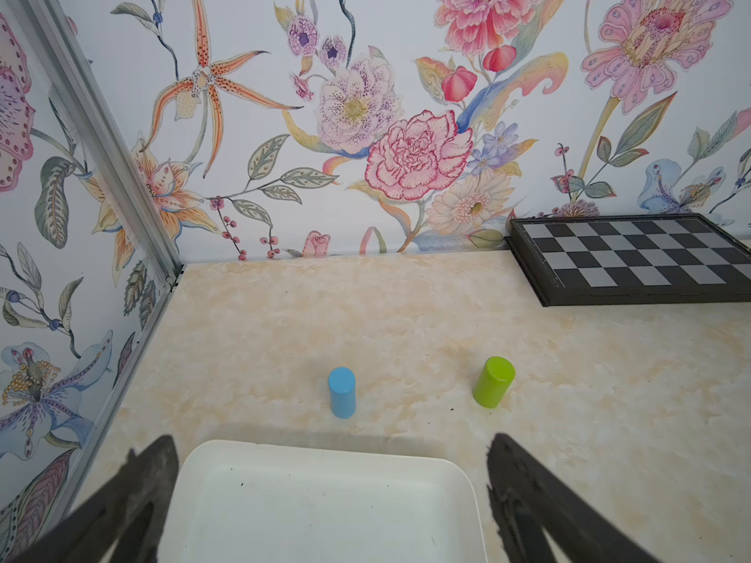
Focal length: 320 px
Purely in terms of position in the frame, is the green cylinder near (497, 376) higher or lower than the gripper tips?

higher

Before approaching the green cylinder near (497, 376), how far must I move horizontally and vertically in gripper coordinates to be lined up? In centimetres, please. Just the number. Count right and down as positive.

17.1, 15.2

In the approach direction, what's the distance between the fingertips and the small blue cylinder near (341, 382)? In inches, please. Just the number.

7.5

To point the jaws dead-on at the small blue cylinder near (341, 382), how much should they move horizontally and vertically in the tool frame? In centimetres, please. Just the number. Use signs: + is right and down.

0.6, 16.1

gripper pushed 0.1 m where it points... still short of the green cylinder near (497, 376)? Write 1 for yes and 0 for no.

1

